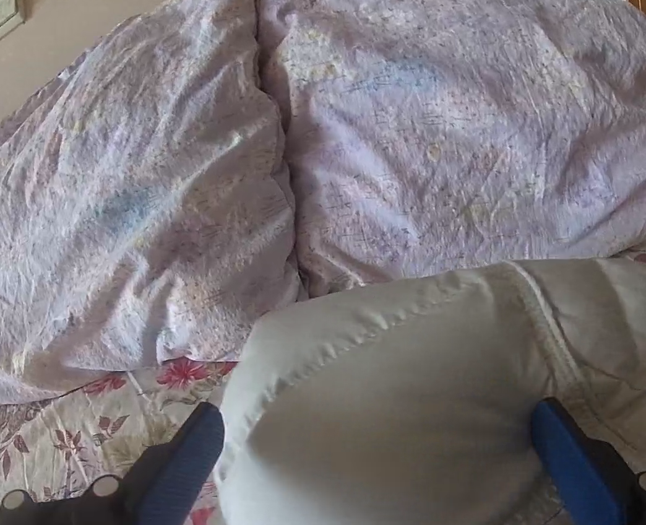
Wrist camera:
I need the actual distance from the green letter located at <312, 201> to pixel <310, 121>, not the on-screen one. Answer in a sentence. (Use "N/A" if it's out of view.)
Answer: N/A
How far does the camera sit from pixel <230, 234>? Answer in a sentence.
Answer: The depth is 30.5 centimetres.
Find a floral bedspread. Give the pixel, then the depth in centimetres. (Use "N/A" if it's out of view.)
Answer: <70, 454>, 25.2 centimetres
